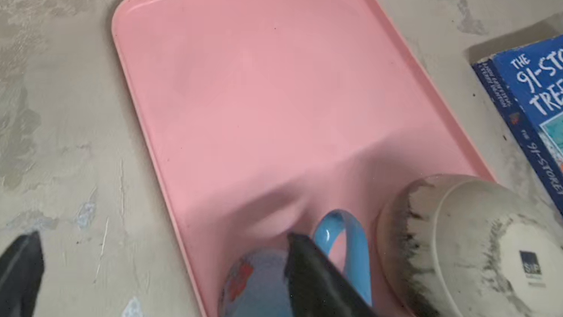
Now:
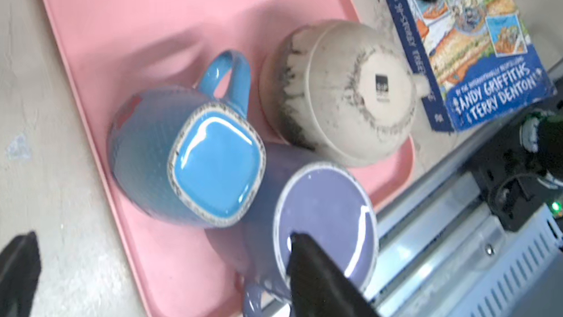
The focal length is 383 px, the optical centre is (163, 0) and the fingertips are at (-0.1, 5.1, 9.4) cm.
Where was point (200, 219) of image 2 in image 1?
out of view
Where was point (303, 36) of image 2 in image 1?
[420, 196]
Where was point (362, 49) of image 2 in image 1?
[496, 218]
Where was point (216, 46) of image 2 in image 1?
[323, 201]
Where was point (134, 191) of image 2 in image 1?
out of view
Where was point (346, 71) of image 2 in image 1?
[481, 247]
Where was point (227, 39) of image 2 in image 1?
[334, 192]
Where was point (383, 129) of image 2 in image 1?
out of view
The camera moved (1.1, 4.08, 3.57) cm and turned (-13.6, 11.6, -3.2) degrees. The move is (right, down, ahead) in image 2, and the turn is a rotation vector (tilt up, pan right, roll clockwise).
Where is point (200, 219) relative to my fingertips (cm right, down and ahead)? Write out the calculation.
Match in image 1: out of view, so can't triangulate
Estimated depth ≈ 19.2 cm
Right of the camera ≈ 1.9 cm
Down from the camera ≈ 10.3 cm
Offset = (right, down, depth) − fingertips = (1.9, 10.3, 19.2) − (-0.1, 5.1, 9.4) = (2.0, 5.2, 9.8) cm
Between the fingers? no
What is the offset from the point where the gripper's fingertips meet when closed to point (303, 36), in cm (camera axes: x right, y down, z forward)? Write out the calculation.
Match in image 1: (420, 196)
Lens distortion: small, but non-square pixels can throw off triangulation
Estimated depth ≈ 28.5 cm
Right of the camera ≈ 10.4 cm
Down from the camera ≈ 2.5 cm
Offset = (right, down, depth) − fingertips = (10.4, 2.5, 28.5) − (-0.1, 5.1, 9.4) = (10.5, -2.6, 19.1) cm
Between the fingers? no
